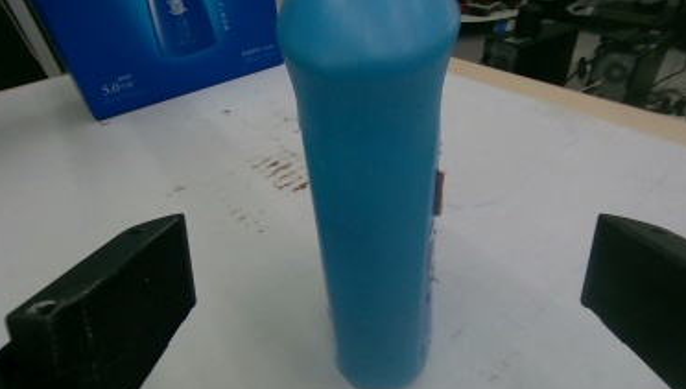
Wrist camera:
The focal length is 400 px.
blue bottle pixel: (369, 177)
